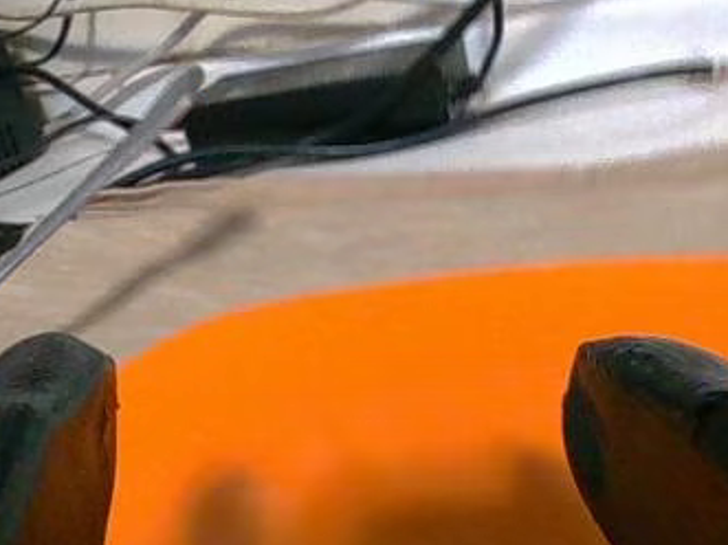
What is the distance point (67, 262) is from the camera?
336 mm

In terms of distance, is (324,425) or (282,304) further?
(282,304)

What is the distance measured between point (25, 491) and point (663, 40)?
0.376 m

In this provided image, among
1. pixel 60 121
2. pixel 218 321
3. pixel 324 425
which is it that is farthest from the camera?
pixel 60 121

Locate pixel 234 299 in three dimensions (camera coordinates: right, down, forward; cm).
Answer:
(-4.2, 0.9, 27.9)

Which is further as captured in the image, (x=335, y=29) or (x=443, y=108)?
(x=335, y=29)

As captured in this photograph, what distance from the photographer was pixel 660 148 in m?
0.329

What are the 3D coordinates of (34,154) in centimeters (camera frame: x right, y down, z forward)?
(-19.9, -7.1, 51.2)

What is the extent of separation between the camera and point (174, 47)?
0.493 metres

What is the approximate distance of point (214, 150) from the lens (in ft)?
1.325

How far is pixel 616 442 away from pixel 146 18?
17.86 inches

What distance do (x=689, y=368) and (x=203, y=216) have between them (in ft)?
0.922

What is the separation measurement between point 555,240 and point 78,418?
8.02 inches

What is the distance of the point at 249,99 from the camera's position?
418mm

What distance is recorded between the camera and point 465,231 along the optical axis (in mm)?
283

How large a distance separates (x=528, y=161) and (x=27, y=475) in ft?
0.984

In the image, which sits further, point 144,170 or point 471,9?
point 144,170

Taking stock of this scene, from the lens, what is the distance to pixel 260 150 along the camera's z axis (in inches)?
15.82

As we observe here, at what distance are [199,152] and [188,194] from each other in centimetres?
3.8

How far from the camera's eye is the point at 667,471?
0.083 metres

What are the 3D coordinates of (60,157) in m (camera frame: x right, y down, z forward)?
(-0.175, -0.067, 0.491)

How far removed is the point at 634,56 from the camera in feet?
1.287

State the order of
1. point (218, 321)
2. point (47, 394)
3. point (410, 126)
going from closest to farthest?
point (47, 394), point (218, 321), point (410, 126)
